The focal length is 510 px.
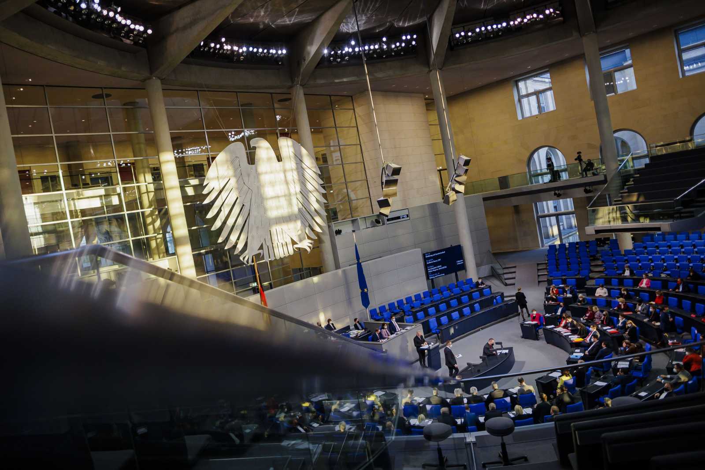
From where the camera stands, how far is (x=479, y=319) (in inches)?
657

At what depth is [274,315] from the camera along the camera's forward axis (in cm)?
210

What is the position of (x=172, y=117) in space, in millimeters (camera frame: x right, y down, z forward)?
(-5700, -3719, 16203)

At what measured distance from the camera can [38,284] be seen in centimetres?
127

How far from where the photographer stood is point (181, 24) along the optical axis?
506 inches

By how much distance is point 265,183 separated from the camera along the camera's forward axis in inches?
497

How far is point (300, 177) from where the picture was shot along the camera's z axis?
1359 centimetres

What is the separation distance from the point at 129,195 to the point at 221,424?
46.3 feet

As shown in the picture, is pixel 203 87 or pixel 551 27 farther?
pixel 551 27

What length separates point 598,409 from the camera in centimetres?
401

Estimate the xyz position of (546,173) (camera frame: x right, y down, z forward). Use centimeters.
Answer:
(822, -262, 2167)

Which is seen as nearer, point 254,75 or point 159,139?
point 159,139

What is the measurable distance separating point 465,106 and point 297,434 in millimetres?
26311

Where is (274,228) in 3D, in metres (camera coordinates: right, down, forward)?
(-2.05, -0.18, 13.48)

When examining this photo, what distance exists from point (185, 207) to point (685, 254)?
49.1 feet

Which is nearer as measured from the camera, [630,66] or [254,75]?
[254,75]

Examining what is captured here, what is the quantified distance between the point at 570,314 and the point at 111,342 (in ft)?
45.8

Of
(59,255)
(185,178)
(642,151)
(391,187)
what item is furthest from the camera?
(642,151)

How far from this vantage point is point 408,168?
22.6 meters

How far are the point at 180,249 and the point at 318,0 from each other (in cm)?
814

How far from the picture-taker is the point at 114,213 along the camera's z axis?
1424 cm

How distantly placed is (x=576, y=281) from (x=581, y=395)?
1255 centimetres

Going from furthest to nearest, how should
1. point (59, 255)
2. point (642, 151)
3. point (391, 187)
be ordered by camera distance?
point (642, 151), point (391, 187), point (59, 255)
